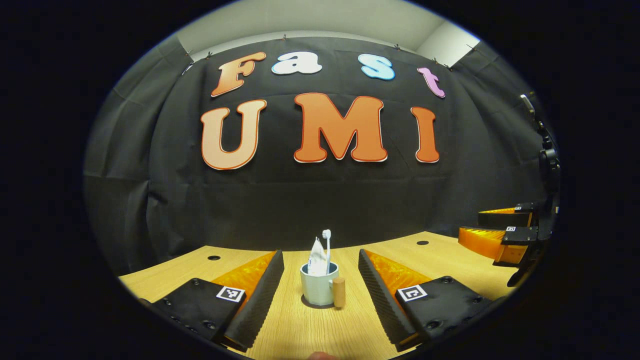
Q1. For this image, determine the depth of pixel <286, 163>.
[A] 395 millimetres [B] 834 millimetres [C] 574 millimetres
A1. C

Q2. Is the coaster near <308, 304> less than 100 millimetres away from where the picture was taken?
[A] No [B] Yes
A2. A

Q3. Find the depth of pixel <425, 138>.
[A] 625 millimetres [B] 348 millimetres
A3. A

Q4. Say whether pixel <449, 145> is located less than 1000 millimetres from the camera that shot this.
[A] Yes [B] No
A4. A

Q5. Depth reading at pixel <261, 175>?
[A] 341 millimetres [B] 567 millimetres [C] 123 millimetres [D] 205 millimetres
A5. B

Q6. I'd like to know which is nearer the camera: pixel <436, 265> or pixel <233, 155>.
[A] pixel <436, 265> [B] pixel <233, 155>
A6. A

Q7. Distance of pixel <213, 85> from camera < 300 millimetres?
[A] Yes [B] No
A7. B

Q8. Please give distance of the coaster near <308, 304> from pixel <261, 175>.
[A] 135 millimetres [B] 209 millimetres [C] 500 millimetres [D] 323 millimetres
A8. C

